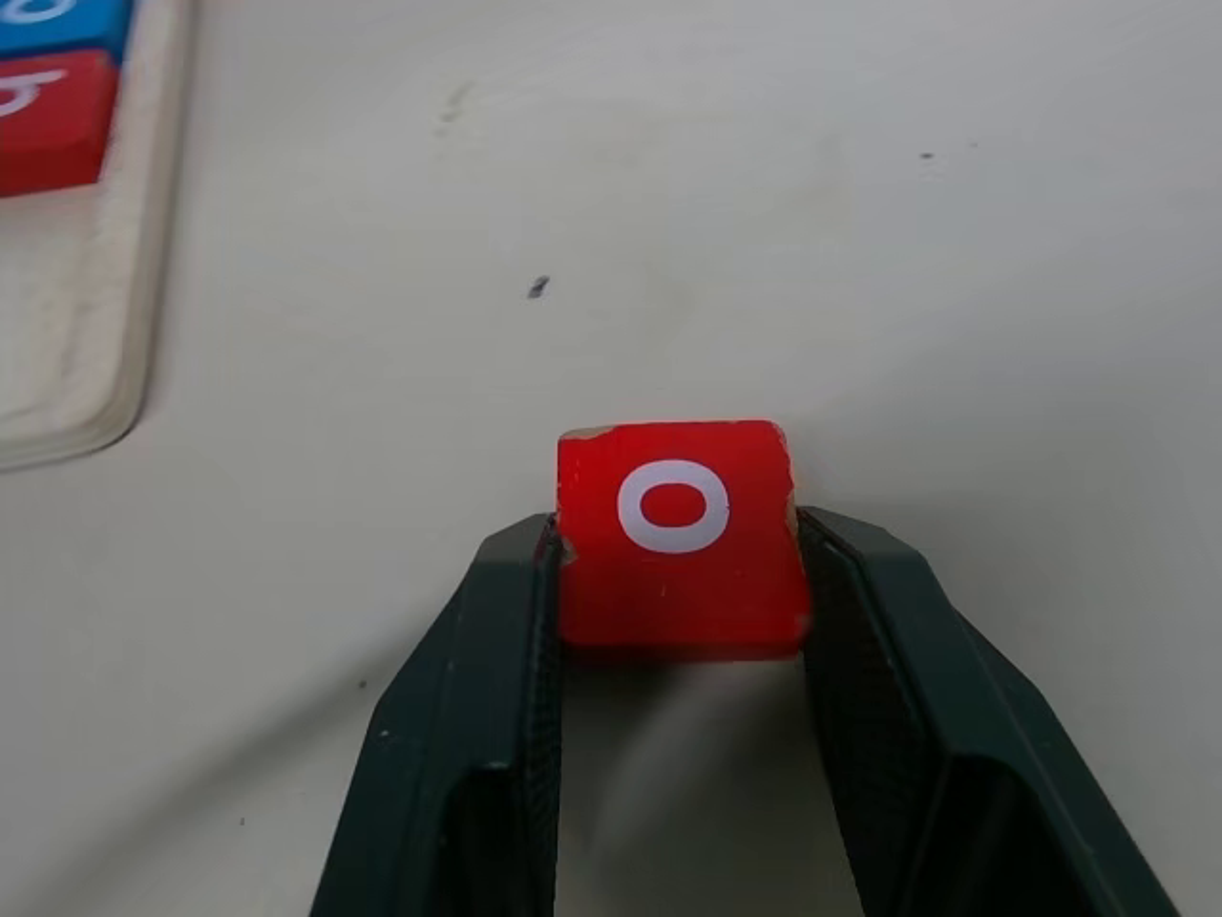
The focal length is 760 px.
**Question:** I'm about to grab the red letter block at (676, 511). How wide is it?
A) 0.008 m B) 0.004 m C) 0.028 m D) 0.015 m
**Answer:** C)

**Question:** How far would I have to move to get from the red letter block at (676, 511) to the red tile at (58, 96) in a straight line?
A) 0.147 m B) 0.037 m C) 0.019 m D) 0.074 m
**Answer:** A)

**Question:** Which one is closer to the lens, the red tile at (58, 96) or the red letter block at (676, 511), in this image?
A) the red letter block B) the red tile
**Answer:** A)

